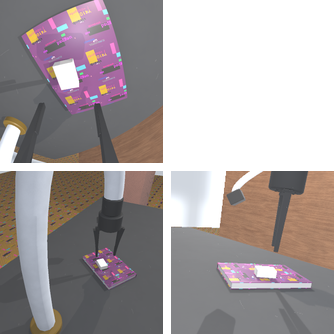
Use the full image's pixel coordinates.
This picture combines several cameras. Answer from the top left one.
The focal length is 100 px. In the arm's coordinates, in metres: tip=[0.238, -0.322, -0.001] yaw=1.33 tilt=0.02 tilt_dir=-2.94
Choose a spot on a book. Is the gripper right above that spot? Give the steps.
Book: at (88, 53)
Where the gripper would land: (71, 84)
Error right in the image ≈ 0.026 m
Error up in the image ≈ 0.045 m
Image right, in the arm's axes = (cos(yaw), sin(yaw)) = (cos(1.33), sin(1.33)) = (0.238, 0.971)
Image up, in the arm's axes = (-sin(yaw), cos(yaw)) = (-0.971, 0.238)
Move = error right × image right + error up × image up = 0.026 × (0.238, 0.971) + 0.045 × (-0.971, 0.238) = (-0.038, 0.036) m
Goal = tip + move = (0.238, -0.322) + (-0.038, 0.036) = (0.200, -0.286) m
Length of the move = √((-0.038)² + 0.036²) = 0.052 m
Lined up (within 0.02 m)? 0.052 ≥ 0.02, so no
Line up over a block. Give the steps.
Block: at (66, 74)
Where the gripper would land: (71, 84)
Error right in the image ≈ -0.006 m
Error up in the image ≈ 0.018 m
Image right, in the arm's axes = (cos(yaw), sin(yaw)) = (cos(1.33), sin(1.33)) = (0.238, 0.971)
Image up, in the arm's axes = (-sin(yaw), cos(yaw)) = (-0.971, 0.238)
Move = error right × image right + error up × image up = -0.006 × (0.238, 0.971) + 0.018 × (-0.971, 0.238) = (-0.019, -0.002) m
Goal = tip + move = (0.238, -0.322) + (-0.019, -0.002) = (0.219, -0.324) m
Length of the move = √((-0.019)² + (-0.002)²) = 0.019 m
Lined up before the move (within 0.02 m)? 0.019 < 0.02, so yes
